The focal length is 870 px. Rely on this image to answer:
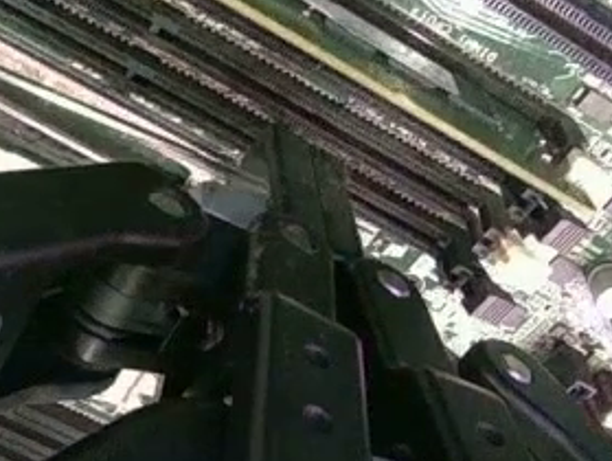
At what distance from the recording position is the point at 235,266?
0.121 metres

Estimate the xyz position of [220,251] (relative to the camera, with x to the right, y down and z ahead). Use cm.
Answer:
(-1.2, 0.3, 12.1)

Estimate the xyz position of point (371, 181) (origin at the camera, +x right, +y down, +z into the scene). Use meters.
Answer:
(0.013, -0.010, 0.175)

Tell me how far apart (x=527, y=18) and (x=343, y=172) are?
0.132 ft

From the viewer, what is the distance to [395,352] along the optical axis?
0.367 feet

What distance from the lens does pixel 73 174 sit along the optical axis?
4.25 inches

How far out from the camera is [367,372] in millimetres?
112

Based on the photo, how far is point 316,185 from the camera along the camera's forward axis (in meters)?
0.148

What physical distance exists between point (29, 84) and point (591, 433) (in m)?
0.114

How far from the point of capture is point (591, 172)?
0.505 ft

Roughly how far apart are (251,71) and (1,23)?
4.8 centimetres

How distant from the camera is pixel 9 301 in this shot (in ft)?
0.305

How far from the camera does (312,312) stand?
0.103 metres

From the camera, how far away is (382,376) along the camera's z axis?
110 millimetres

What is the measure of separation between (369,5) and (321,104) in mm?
21

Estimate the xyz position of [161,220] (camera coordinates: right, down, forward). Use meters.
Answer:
(-0.019, -0.001, 0.111)

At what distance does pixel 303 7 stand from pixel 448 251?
6.3 cm
